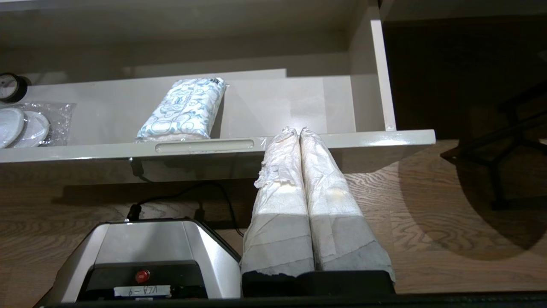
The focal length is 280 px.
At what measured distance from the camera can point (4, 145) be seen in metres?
0.514

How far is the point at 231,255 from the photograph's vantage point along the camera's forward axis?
638 mm

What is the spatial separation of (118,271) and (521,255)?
1.135 metres

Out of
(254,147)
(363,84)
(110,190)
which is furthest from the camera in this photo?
(110,190)

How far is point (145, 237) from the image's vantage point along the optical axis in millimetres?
641

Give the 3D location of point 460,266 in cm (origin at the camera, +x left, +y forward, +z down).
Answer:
(-56.5, 82.7, 33.7)

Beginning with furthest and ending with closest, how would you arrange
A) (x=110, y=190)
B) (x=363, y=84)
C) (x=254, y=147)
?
(x=110, y=190) → (x=363, y=84) → (x=254, y=147)

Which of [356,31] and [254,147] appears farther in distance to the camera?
[356,31]

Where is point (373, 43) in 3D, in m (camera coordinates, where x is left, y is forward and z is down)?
(-0.147, 0.408, -0.167)

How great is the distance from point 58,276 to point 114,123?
399 mm

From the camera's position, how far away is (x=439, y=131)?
0.927 metres

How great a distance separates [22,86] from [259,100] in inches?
19.91

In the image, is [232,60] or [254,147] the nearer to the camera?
[254,147]

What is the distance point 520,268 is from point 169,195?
1.117m

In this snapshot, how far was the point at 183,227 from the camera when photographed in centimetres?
64.3

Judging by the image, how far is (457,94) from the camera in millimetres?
948

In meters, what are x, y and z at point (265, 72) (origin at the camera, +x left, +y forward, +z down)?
(0.020, 0.572, -0.173)

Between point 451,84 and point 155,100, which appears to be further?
point 451,84

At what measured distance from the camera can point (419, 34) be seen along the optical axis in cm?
100.6

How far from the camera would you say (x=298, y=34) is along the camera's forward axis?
0.589 m

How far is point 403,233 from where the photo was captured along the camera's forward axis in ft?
2.790

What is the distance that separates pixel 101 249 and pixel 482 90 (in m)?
1.257

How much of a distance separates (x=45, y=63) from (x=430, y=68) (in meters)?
1.132
